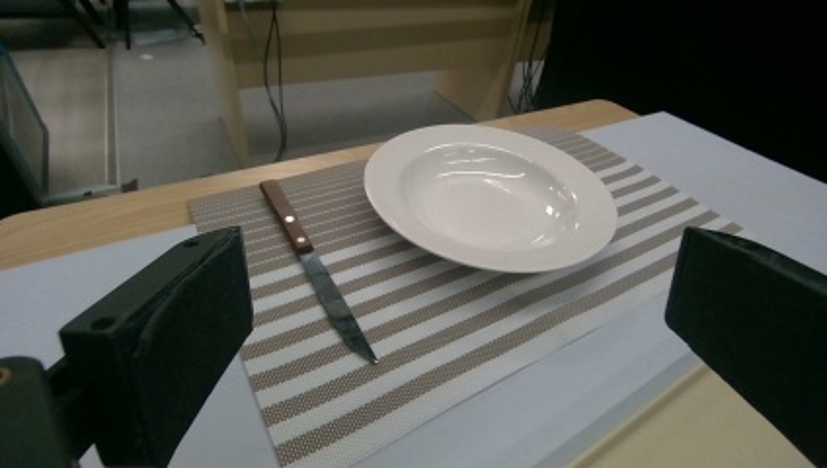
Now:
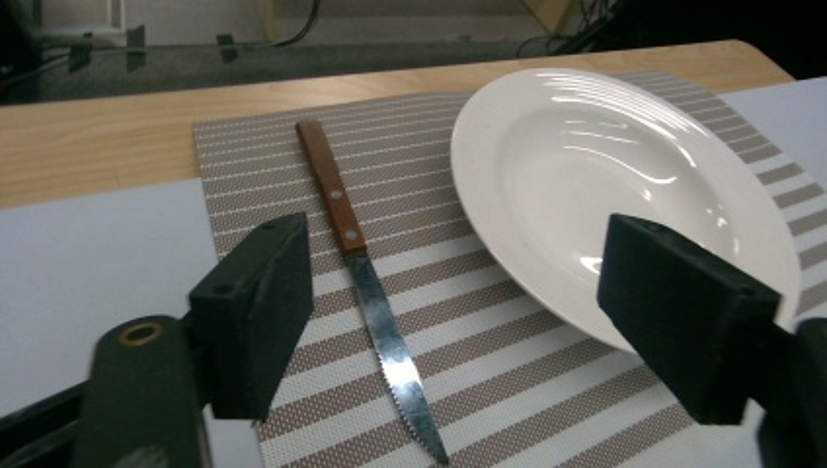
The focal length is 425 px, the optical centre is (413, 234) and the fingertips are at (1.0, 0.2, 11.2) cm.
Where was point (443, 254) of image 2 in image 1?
[373, 246]
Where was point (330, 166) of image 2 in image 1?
[285, 205]
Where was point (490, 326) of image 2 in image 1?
[408, 283]
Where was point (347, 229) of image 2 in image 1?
[298, 237]
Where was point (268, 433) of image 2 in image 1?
[248, 356]
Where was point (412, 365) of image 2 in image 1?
[349, 310]
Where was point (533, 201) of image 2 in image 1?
[434, 207]
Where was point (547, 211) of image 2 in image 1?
[444, 212]
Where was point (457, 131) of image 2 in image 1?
[367, 171]
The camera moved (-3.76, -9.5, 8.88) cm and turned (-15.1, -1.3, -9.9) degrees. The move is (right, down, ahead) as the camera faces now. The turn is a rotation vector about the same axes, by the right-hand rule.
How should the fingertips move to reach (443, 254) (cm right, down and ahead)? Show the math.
Match in image 1: (373, 246)
Lens distortion: small
With the camera's turn undone = (373, 246) rotated by (15.1, 1.3, 9.9) degrees = (390, 126)
Parallax in y = 126 - 254 = -128 px
Pixels from centre = 126 - 234 = -108 px
Depth = (focal length · move down - pixels from centre · move ahead) / parallax = (425 · (-9.5) - (-108) · 8.88) / (-128) = (-4037.5 - (-959.04)) / (-128) = -3078.46 / (-128) = 24.1 cm
Right of the camera = (x - centre x) · depth / focal length = (443 - 413) · 24.1 / 425 = 1.7 cm
Down from the camera = (y - centre y) · depth / focal length = (254 - 234) · 24.1 / 425 = 1.1 cm
Offset = (right, down, depth) - fingertips = (1.7, 1.1, 24.1) - (1.0, 0.2, 11.2) = (0.7, 0.9, 12.9) cm
Between the fingers? no
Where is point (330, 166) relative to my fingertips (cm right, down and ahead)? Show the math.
Match in image 1: (285, 205)
Lens distortion: small
With the camera's turn undone = (285, 205) rotated by (15.1, 1.3, 9.9) degrees = (305, 66)
Parallax in y = 66 - 166 = -100 px
Pixels from centre = 66 - 234 = -168 px
Depth = (focal length · move down - pixels from centre · move ahead) / parallax = (425 · (-9.5) - (-168) · 8.88) / (-100) = (-4037.5 - (-1491.84)) / (-100) = -2545.66 / (-100) = 25.5 cm
Right of the camera = (x - centre x) · depth / focal length = (330 - 413) · 25.5 / 425 = -5.0 cm
Down from the camera = (y - centre y) · depth / focal length = (166 - 234) · 25.5 / 425 = -4.1 cm
Offset = (right, down, depth) - fingertips = (-5.0, -4.1, 25.5) - (1.0, 0.2, 11.2) = (-6.0, -4.3, 14.3) cm
Between the fingers? no
